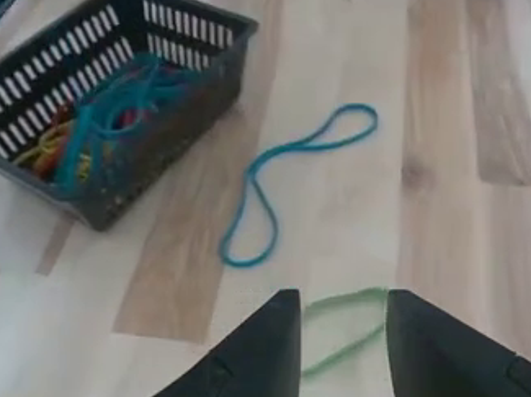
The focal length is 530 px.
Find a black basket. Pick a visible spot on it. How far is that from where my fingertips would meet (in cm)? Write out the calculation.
Where the fingertips would meet: at (347, 308), depth ≈ 10.9 cm
Black basket: at (134, 20), depth ≈ 35.2 cm
Ahead = object depth − fingertip depth = 35.2 − 10.9 = 24.3 cm
Right of the fingertips ≈ -11.8 cm
Down from the fingertips ≈ -15.0 cm
Distance = √(ahead² + right² + down²) = √(24.3² + (-11.8)² + (-15.0)²) = 30.9 cm
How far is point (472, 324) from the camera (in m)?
0.25
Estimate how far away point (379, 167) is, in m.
0.31
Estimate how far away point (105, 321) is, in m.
0.26
